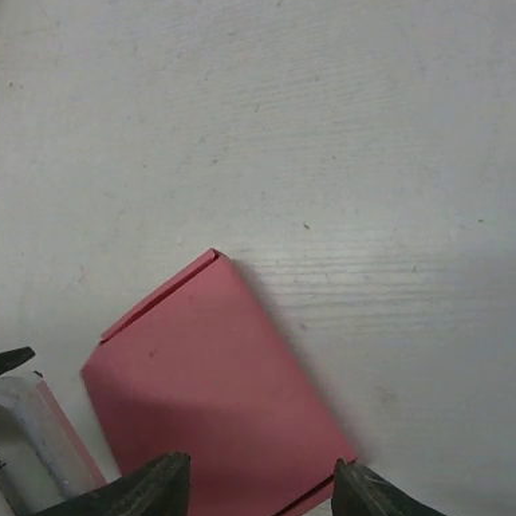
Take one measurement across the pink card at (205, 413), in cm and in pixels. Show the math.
Physical size ≈ 10.4 cm
Edge pixels: (120, 468), (295, 357)
Size in the image = sqrt((295 - 120)^2 + (468 - 357)^2) = 207 px
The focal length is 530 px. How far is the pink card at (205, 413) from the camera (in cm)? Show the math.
Depth = focal length * physical size / size in the image = 530 * 10.4 / 207 = 26.6 cm
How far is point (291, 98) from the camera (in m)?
0.299
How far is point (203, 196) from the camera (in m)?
0.307
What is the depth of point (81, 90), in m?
0.360
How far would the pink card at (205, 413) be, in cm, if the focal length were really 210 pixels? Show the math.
Depth = focal length * physical size / size in the image = 210 * 10.4 / 207 = 10.6 cm
